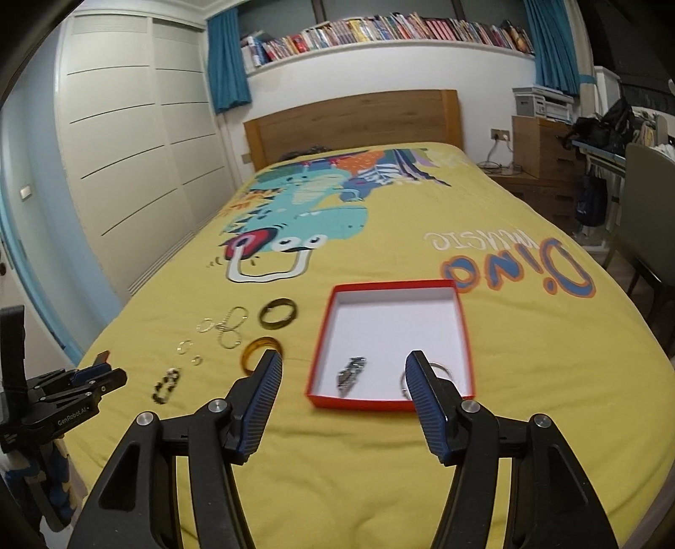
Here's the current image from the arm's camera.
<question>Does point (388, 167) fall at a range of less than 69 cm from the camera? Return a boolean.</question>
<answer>False</answer>
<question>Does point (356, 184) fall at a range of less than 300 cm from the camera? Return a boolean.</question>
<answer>True</answer>
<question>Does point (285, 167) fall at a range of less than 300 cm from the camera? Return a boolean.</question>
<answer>True</answer>
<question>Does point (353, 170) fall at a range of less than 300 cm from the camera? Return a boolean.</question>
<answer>True</answer>
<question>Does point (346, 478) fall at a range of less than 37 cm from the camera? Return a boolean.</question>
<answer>True</answer>
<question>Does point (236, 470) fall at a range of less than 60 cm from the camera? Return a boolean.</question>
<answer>True</answer>
